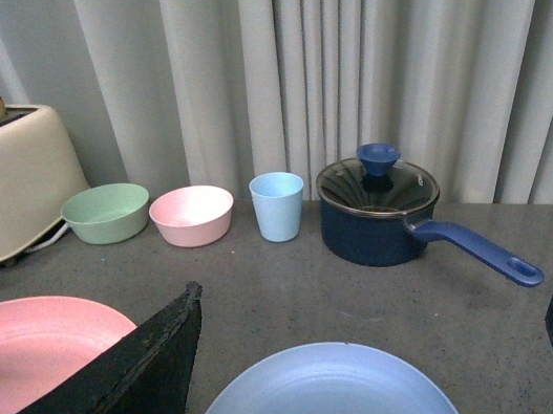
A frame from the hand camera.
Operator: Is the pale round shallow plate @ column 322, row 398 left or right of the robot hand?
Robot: Left.
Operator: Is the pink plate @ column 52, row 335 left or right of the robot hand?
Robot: Left.
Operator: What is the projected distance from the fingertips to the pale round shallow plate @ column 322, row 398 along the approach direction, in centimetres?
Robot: 16.6 centimetres.
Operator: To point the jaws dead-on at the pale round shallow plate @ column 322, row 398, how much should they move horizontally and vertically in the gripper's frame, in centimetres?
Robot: Left by 2.1 centimetres; down by 26.9 centimetres.
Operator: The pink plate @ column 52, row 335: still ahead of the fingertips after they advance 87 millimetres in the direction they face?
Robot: Yes.
